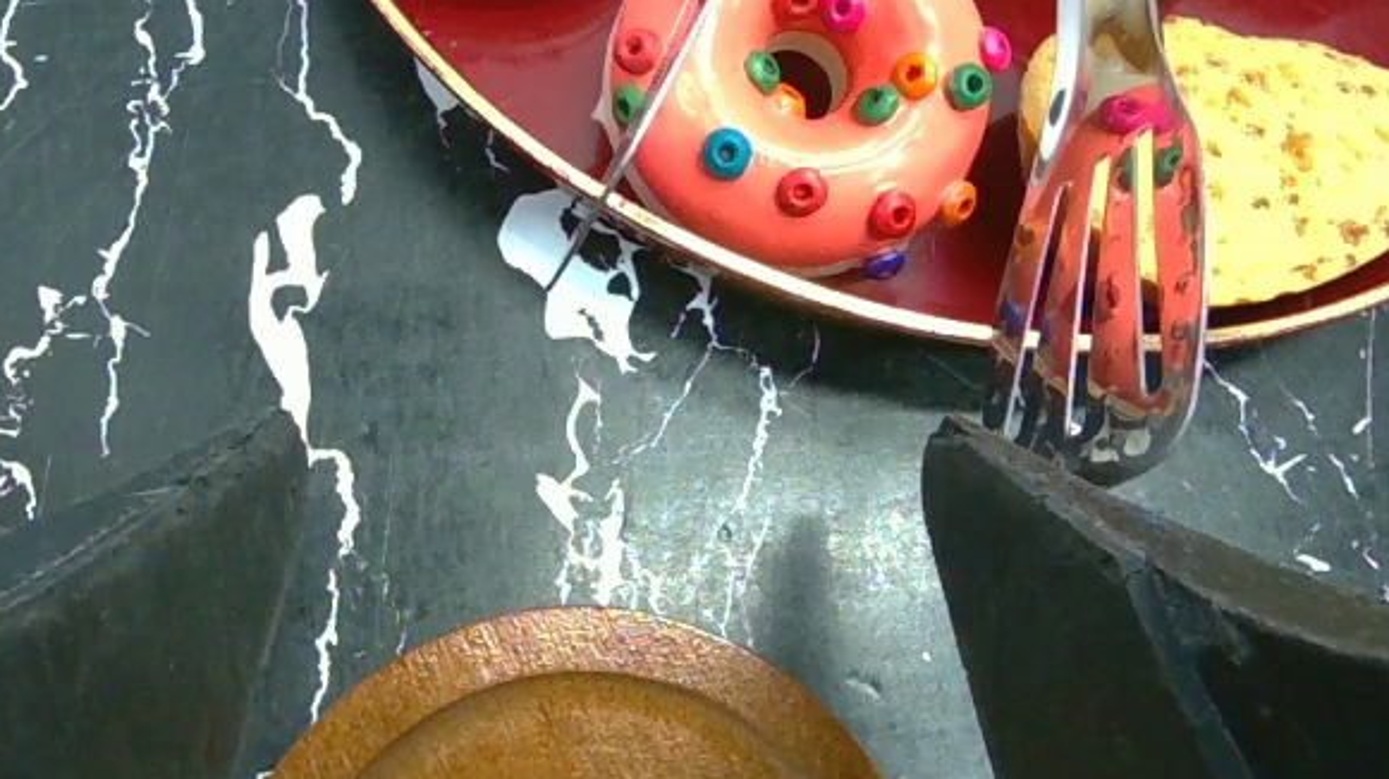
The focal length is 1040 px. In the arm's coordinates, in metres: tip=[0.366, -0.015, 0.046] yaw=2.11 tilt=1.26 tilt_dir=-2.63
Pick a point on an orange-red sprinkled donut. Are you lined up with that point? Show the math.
Orange-red sprinkled donut: pixel (799, 175)
Where the gripper would land if lowered straight down: (597, 483)
Offset right in the image ≈ 0.030 m
Offset up in the image ≈ 0.043 m
Image right, in the arm's axes = (cos(yaw), sin(yaw)) = (cos(2.11), sin(2.11)) = (-0.513, 0.858)
Image up, in the arm's axes = (-sin(yaw), cos(yaw)) = (-0.858, -0.513)
Move = offset right × image right + offset up × image up = 0.030 × (-0.513, 0.858) + 0.043 × (-0.858, -0.513) = (-0.052, 0.004) m
Goal = tip + move = (0.366, -0.015) + (-0.052, 0.004) = (0.314, -0.011) m
Distance to move = √((-0.052)² + 0.004²) = 0.052 m
Lined up (within 0.02 m)? 0.052 ≥ 0.02, so no
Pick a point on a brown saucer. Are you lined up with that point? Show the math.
Brown saucer: pixel (582, 741)
Where the gripper would land if lowered straight down: (597, 483)
Offset right in the image ≈ -0.002 m
Offset up in the image ≈ -0.042 m
Image right, in the arm's axes = (cos(yaw), sin(yaw)) = (cos(2.11), sin(2.11)) = (-0.513, 0.858)
Image up, in the arm's axes = (-sin(yaw), cos(yaw)) = (-0.858, -0.513)
Move = offset right × image right + offset up × image up = -0.002 × (-0.513, 0.858) + (-0.042) × (-0.858, -0.513) = (0.037, 0.020) m
Goal = tip + move = (0.366, -0.015) + (0.037, 0.020) = (0.403, 0.005) m
Distance to move = √(0.037² + 0.020²) = 0.042 m
Lined up (within 0.02 m)? 0.042 ≥ 0.02, so no
